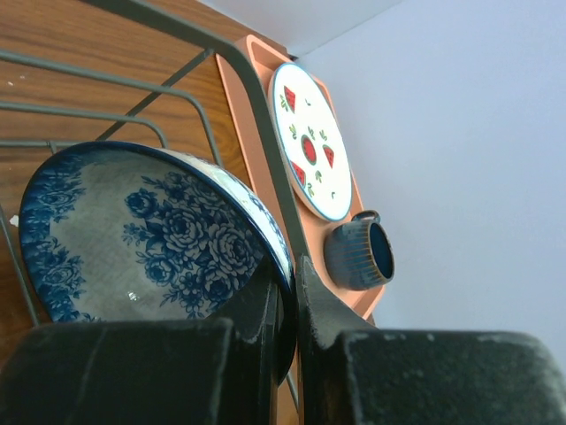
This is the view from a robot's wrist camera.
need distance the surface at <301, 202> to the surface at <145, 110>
My estimate is 0.197 metres.

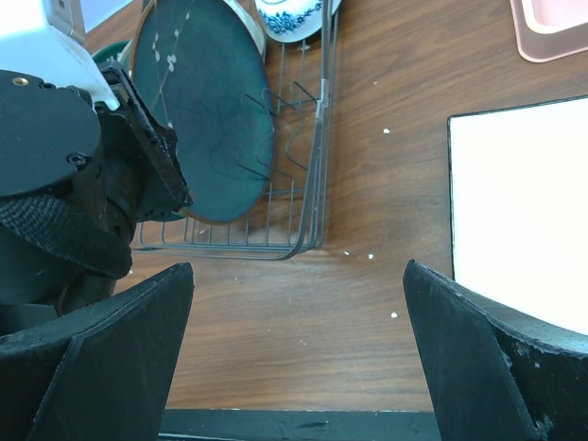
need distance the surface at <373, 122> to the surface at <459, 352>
My estimate is 0.354 metres.

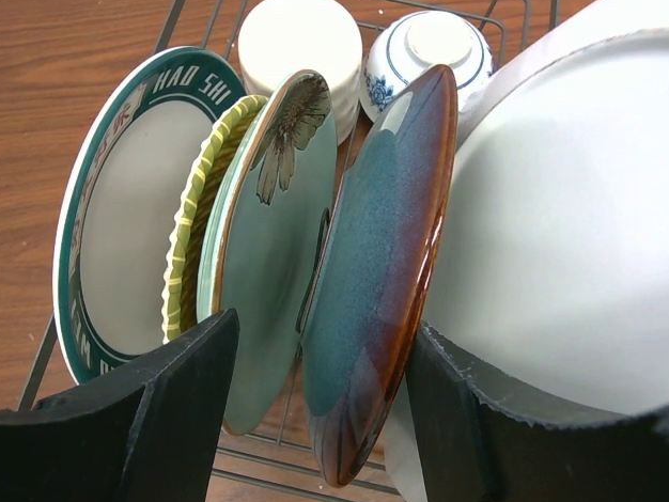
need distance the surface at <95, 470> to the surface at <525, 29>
My estimate is 0.478 metres.

